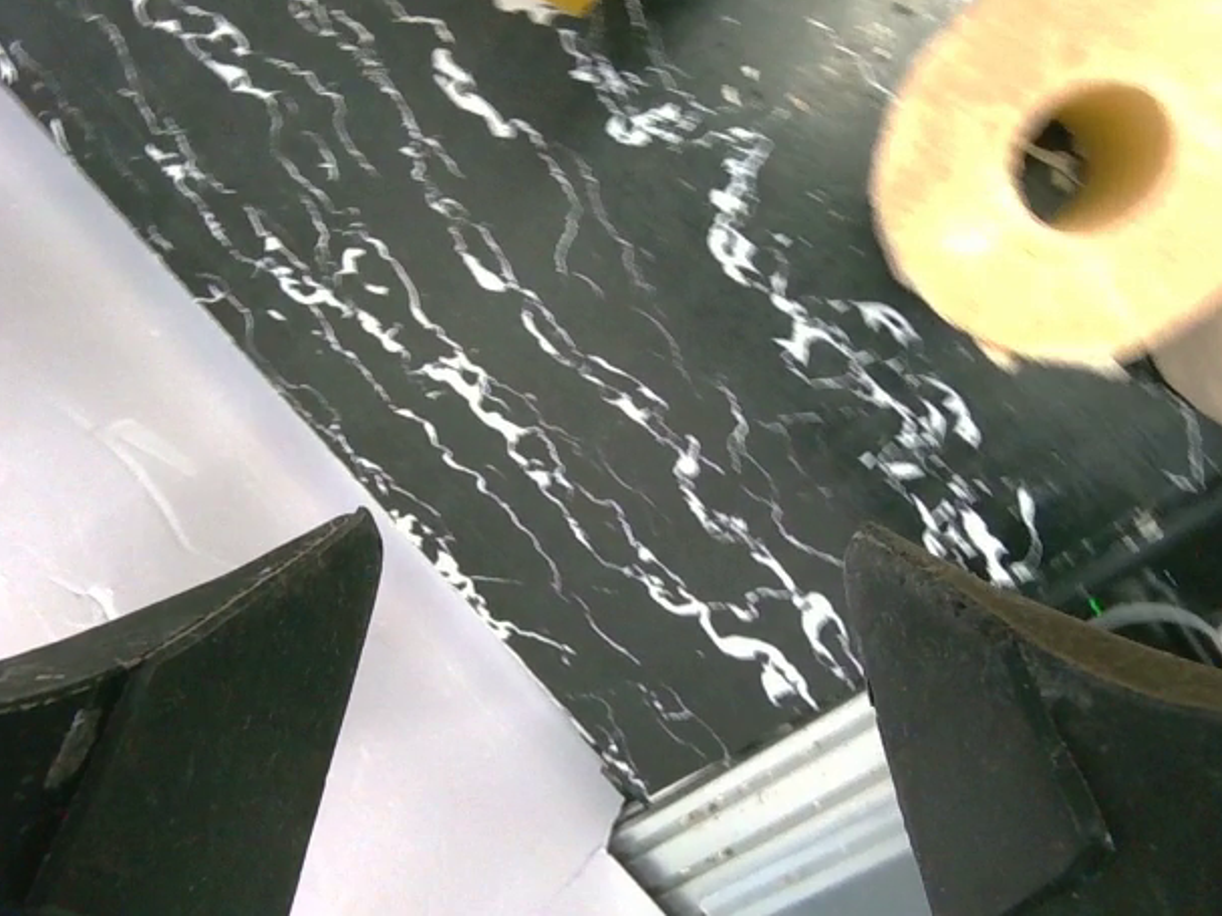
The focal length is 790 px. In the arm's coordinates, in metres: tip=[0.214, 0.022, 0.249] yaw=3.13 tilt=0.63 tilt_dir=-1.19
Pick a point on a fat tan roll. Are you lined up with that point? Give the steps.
Fat tan roll: at (1144, 49)
Going straight down, the gripper lands at: (755, 337)
Offset right in the image ~ 0.110 m
Offset up in the image ~ 0.099 m
Image right, in the arm's axes = (cos(yaw), sin(yaw)) = (cos(3.13), sin(3.13)) = (-1.000, 0.012)
Image up, in the arm's axes = (-sin(yaw), cos(yaw)) = (-0.012, -1.000)
Move = offset right * image right + offset up * image up = 0.110 * (-1.000, 0.012) + 0.099 * (-0.012, -1.000) = (-0.111, -0.098) m
Goal = tip + move = (0.214, 0.022) + (-0.111, -0.098) = (0.103, -0.076) m
Distance to move = sqrt((-0.111)**2 + (-0.098)**2) = 0.148 m
Lined up (within 0.02 m)? 0.148 >= 0.02, so no
